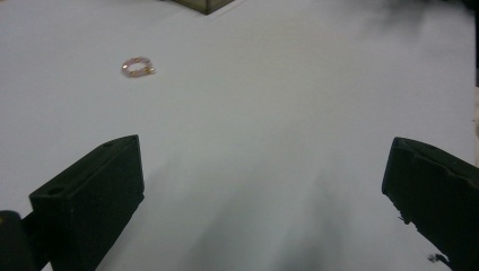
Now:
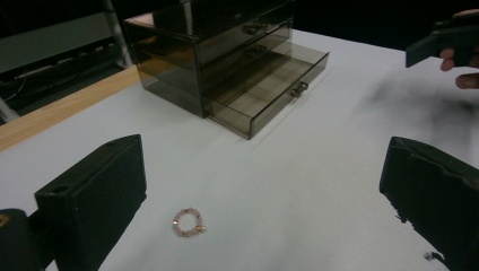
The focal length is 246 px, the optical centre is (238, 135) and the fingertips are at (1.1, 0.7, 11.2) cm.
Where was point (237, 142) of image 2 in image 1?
[194, 17]
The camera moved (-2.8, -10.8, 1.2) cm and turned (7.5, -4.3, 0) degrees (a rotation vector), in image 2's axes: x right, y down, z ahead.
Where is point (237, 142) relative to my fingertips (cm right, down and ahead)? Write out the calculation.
Same point in image 1: (194, 17)
Lens distortion: small
Without the rotation = (194, 17) rotated by (-7.5, 4.3, 0) degrees = (215, 55)
Disparity in y = 55 - 142 = -87 px
Pixels from centre = 55 - 135 = -80 px
Depth = (focal length * move down - pixels from centre * move ahead) / disparity = (246 * (-10.8) - (-80) * 1.2) / (-87) = (-2656.8 - (-96)) / (-87) = -2560.8 / (-87) = 29.4 cm
Right of the camera = (x - centre x) * depth / focal length = (237 - 238) * 29.4 / 246 = -0.1 cm
Down from the camera = (y - centre y) * depth / focal length = (142 - 135) * 29.4 / 246 = 0.8 cm
From the fingertips = (right, down, depth) - fingertips = (-0.1, 0.8, 29.4) - (1.1, 0.7, 11.2) = (-1.2, 0.1, 18.2) cm
If I closed now, would that point be between the fingertips? no
